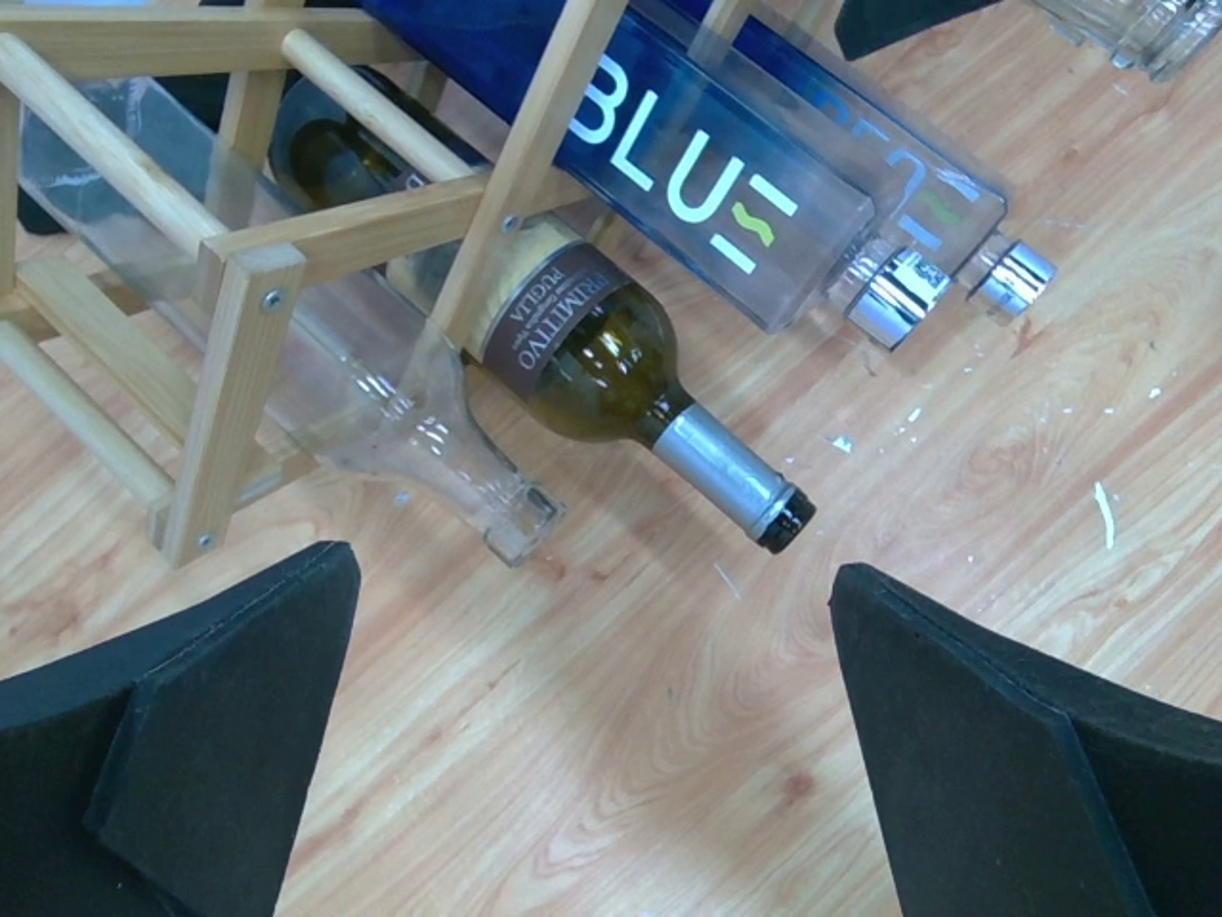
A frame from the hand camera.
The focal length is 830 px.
Q: Swinging the camera to the left, is the wine rack seen at (16, 48) lost from view later or earlier than the middle of the current shot?
A: later
Q: If I put my fingers on the right side of the silver cap seen at (909, 285), from the camera's view, are they between the silver cap seen at (909, 285) and the green wine bottle seen at (571, 339)?
A: no
Q: Hauling the green wine bottle seen at (571, 339) over to the silver cap seen at (909, 285), which side of the green wine bottle seen at (571, 339) is the leading side, right or left?
A: right
